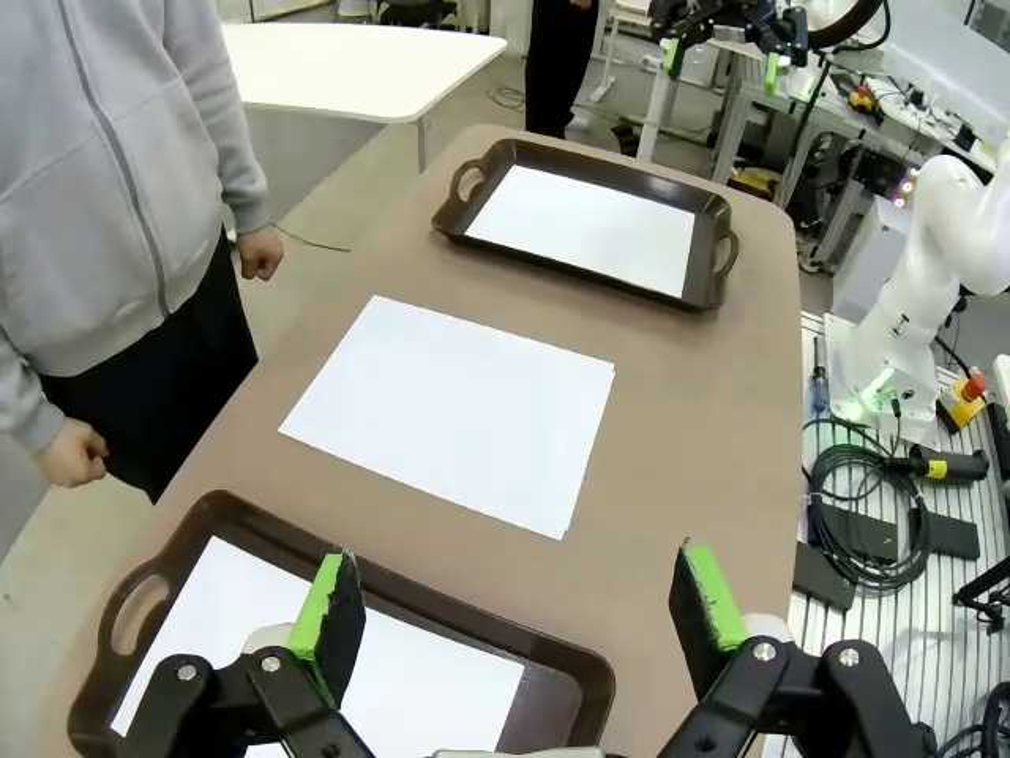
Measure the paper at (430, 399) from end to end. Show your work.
True size ≈ 29.6 cm
Edges: (325, 365), (590, 453)
Apparent size = √((590 − 325)² + (453 − 365)²) = 279 px
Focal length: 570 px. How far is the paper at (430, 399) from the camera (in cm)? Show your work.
Depth = focal length × true size ÷ apparent size = 570 × 29.6 ÷ 279 = 60.5 cm
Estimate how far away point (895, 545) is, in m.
0.639
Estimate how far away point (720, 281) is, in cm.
69.3
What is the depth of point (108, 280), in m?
0.507
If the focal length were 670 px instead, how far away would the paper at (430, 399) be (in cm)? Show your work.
Depth = focal length × true size ÷ apparent size = 670 × 29.6 ÷ 279 = 71.1 cm
